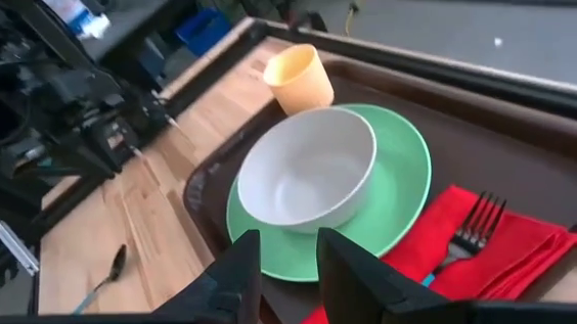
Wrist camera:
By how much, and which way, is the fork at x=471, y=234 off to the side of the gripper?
About 18.6 cm right.
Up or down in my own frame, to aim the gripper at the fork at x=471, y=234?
You'd move down.
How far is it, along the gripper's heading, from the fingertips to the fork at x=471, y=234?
Still 16.9 cm.
